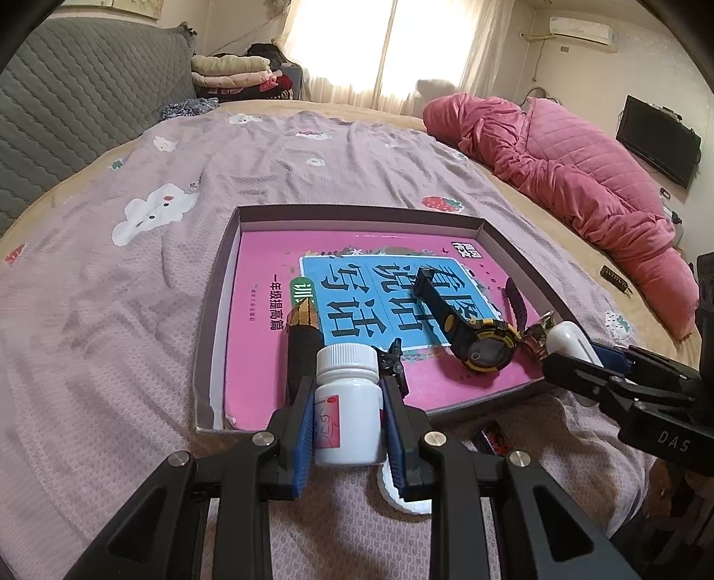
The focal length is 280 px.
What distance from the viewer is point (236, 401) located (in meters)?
0.140

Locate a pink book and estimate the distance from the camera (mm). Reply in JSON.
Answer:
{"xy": [252, 321], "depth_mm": 188}

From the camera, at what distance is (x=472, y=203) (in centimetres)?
44.6

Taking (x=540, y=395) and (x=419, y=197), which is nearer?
(x=540, y=395)

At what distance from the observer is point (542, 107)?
72.8 cm

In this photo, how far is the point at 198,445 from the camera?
118 millimetres

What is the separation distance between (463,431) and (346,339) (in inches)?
3.99

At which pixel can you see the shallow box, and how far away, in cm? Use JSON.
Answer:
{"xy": [353, 214], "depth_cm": 29.8}

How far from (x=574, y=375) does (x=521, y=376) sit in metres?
0.074

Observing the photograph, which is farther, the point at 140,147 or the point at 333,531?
the point at 140,147

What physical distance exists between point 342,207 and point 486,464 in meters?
0.270

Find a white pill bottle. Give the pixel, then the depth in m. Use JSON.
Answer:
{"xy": [348, 404], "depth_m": 0.093}

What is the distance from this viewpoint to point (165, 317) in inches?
7.04

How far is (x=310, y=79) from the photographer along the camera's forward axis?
6.848 feet

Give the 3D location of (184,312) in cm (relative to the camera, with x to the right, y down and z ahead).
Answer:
(-12.9, 1.5, 18.5)

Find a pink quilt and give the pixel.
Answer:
(584, 173)

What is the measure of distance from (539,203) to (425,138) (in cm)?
40.4

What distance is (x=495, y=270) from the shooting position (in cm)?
29.8

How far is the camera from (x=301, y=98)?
2166 mm

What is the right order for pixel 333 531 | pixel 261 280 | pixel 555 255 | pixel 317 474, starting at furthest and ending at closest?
pixel 555 255 → pixel 261 280 → pixel 317 474 → pixel 333 531

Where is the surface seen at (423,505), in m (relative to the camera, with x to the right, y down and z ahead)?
(0.036, 0.113, 0.115)

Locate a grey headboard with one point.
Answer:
(77, 104)

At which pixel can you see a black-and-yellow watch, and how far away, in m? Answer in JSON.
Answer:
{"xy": [484, 346], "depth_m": 0.170}
